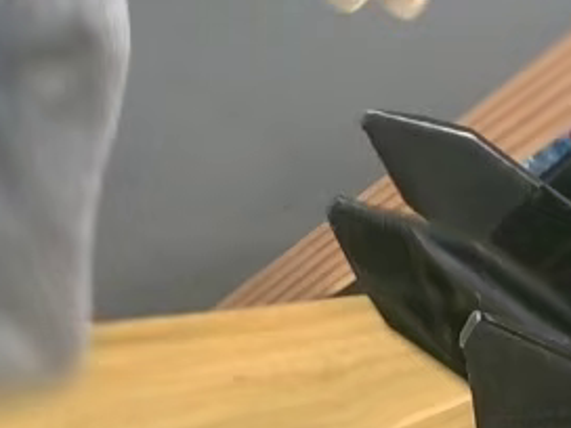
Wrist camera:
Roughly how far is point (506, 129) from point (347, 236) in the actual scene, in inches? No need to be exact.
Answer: around 32 in
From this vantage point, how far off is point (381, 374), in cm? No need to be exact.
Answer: around 53 cm
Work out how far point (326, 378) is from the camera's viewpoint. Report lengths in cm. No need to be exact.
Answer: around 49 cm
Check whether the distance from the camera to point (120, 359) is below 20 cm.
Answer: no
